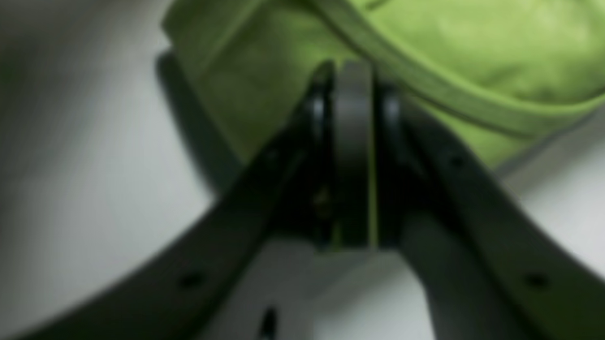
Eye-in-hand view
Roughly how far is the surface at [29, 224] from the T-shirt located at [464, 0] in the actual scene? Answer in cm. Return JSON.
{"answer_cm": 18.7}
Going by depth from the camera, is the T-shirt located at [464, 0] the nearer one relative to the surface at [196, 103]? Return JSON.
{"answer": true}
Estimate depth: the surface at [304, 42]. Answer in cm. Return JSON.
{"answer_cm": 12.7}
